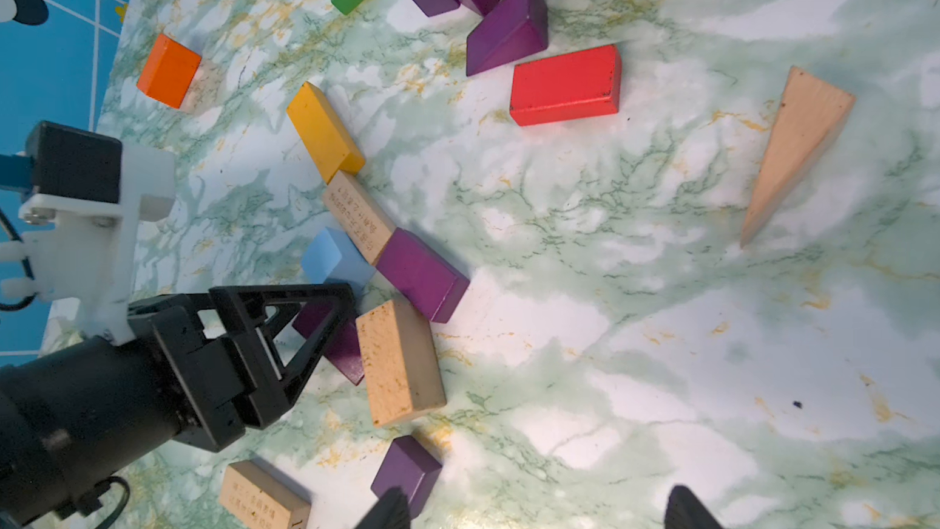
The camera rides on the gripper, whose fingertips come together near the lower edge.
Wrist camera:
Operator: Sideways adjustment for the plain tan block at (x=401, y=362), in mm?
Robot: Left 67 mm
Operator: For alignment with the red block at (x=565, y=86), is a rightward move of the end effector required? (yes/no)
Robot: Yes
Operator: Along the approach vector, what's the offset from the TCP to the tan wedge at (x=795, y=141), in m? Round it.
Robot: Approximately 0.10 m
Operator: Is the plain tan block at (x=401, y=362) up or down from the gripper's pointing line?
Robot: Down
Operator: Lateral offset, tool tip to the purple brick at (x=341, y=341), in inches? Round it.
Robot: Left 5 in
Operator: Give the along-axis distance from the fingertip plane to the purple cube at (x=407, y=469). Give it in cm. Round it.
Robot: Approximately 9 cm
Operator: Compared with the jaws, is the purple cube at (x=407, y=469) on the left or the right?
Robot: Left
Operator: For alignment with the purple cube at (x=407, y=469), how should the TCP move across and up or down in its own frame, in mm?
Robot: Left 65 mm, down 97 mm
